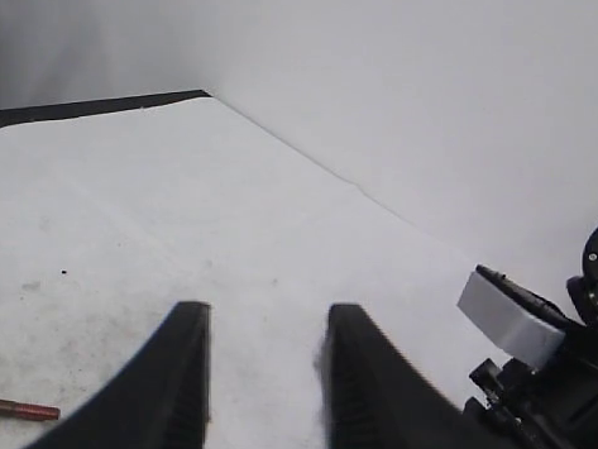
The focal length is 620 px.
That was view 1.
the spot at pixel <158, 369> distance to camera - 8.9cm
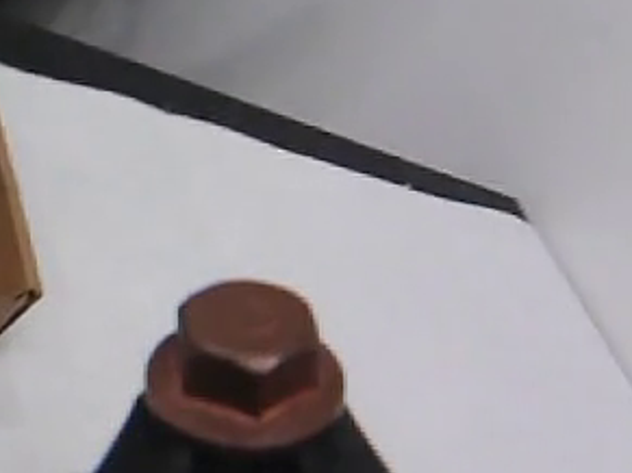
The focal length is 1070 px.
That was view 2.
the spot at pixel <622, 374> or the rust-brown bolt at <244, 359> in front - The rust-brown bolt at <244, 359>
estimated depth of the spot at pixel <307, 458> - 10.1cm
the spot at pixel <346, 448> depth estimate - 10.3cm
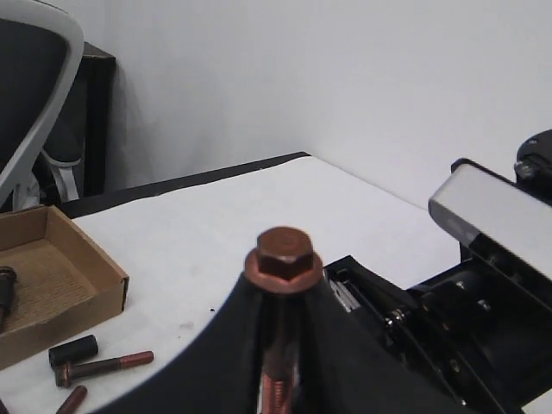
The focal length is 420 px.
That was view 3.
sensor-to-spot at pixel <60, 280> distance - 42.9cm
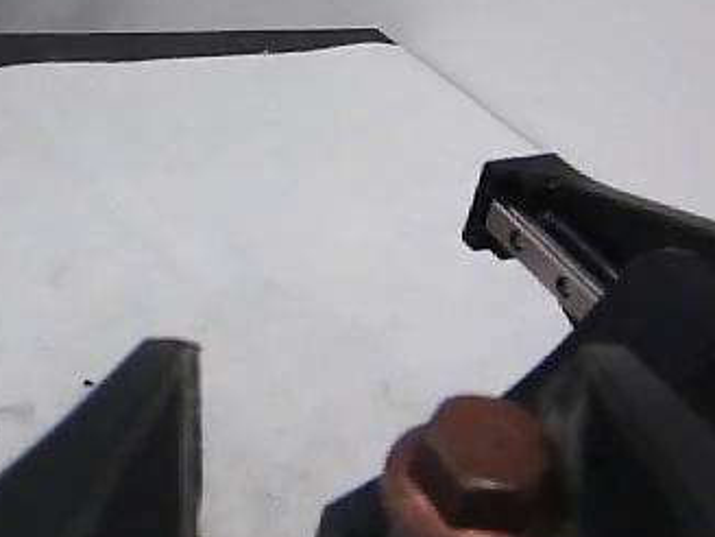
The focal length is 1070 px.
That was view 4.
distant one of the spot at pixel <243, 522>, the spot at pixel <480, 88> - The spot at pixel <480, 88>
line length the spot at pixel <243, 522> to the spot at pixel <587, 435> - 31.7cm
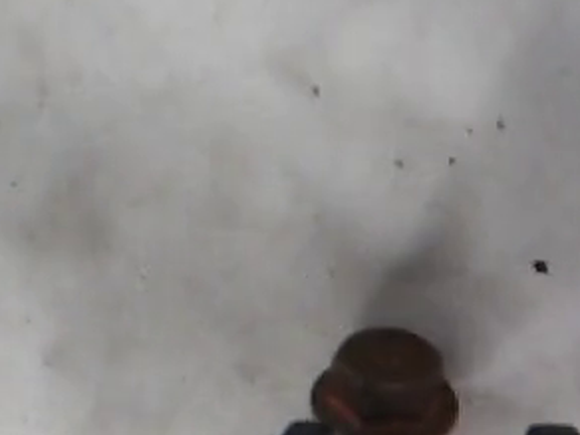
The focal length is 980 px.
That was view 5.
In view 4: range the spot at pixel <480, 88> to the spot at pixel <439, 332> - 33.3cm
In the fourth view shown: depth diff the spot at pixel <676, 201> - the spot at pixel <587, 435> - 63.9cm
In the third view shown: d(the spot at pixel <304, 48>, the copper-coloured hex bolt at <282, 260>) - 82.0cm
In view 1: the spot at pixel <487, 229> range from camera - 82.0cm
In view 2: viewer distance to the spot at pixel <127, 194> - 52.1cm
